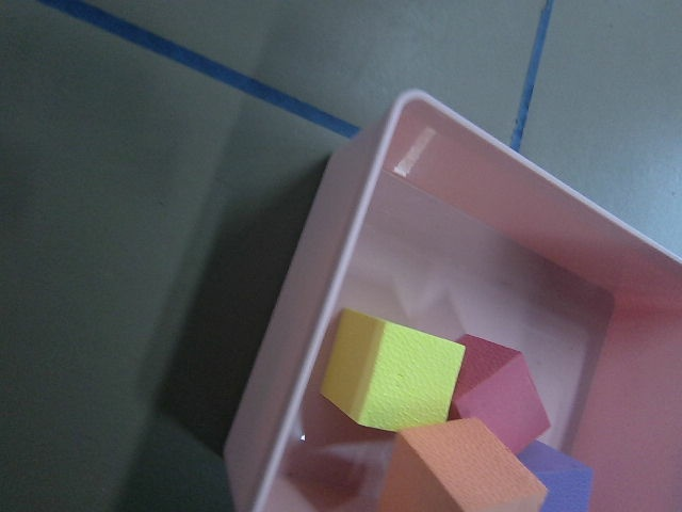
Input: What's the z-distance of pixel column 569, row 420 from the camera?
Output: 43.2 centimetres
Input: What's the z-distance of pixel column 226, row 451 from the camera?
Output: 29.6 centimetres
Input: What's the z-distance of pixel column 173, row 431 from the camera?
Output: 29.6 centimetres
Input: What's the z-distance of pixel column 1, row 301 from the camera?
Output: 25.9 centimetres
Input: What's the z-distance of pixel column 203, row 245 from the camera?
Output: 29.9 centimetres
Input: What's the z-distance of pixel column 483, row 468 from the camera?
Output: 26.3 centimetres
